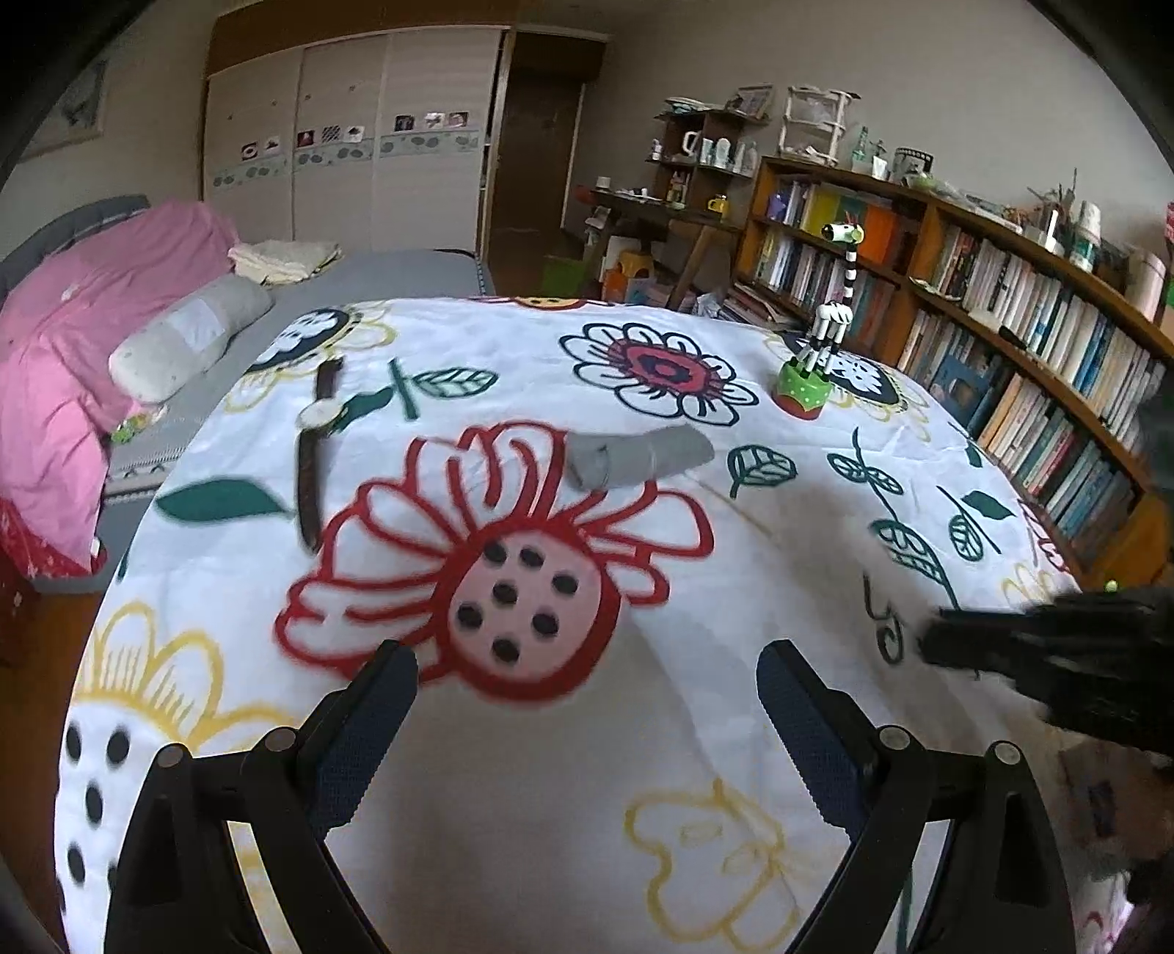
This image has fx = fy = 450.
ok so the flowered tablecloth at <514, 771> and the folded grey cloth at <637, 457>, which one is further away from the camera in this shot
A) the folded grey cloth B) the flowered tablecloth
A
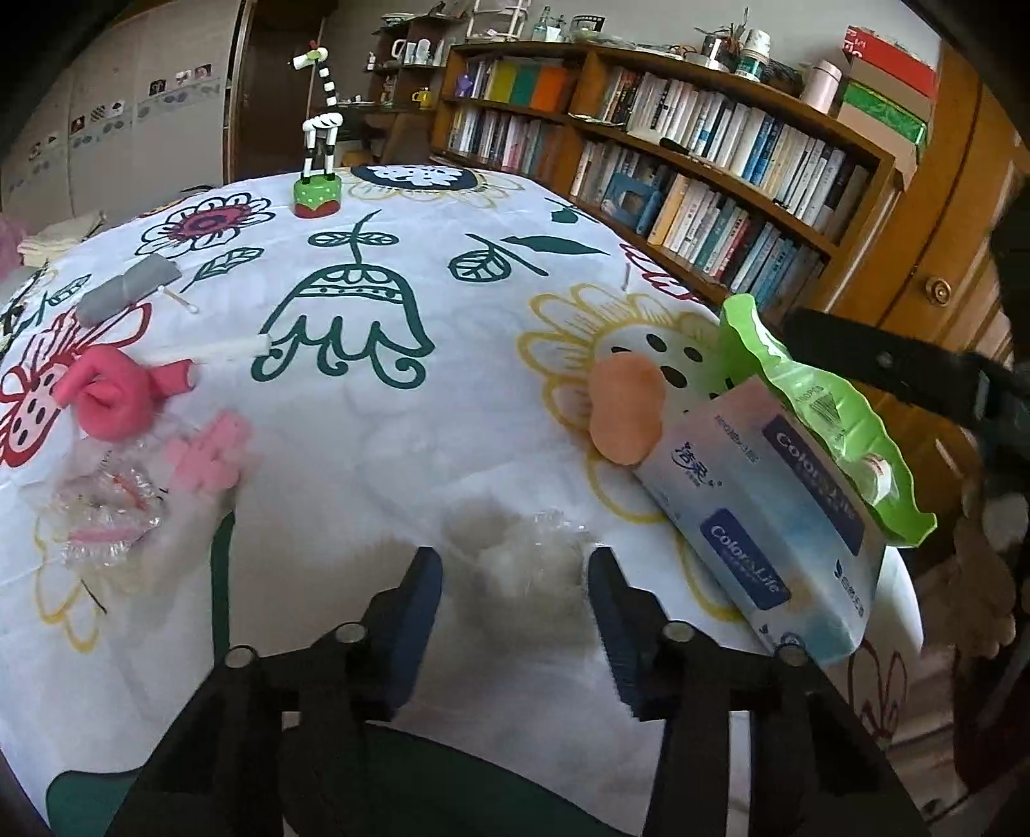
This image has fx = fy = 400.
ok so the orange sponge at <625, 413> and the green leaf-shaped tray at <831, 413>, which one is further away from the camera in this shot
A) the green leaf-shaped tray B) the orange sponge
A
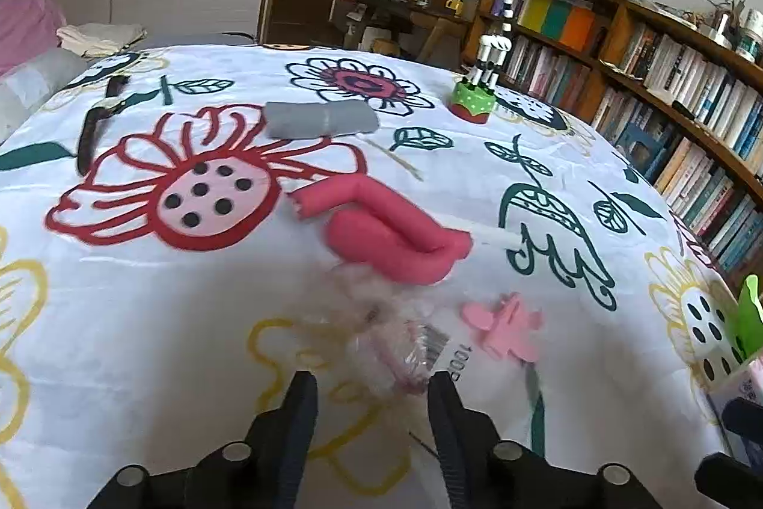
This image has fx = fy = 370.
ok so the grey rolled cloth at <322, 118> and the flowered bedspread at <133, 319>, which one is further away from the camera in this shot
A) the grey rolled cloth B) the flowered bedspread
A
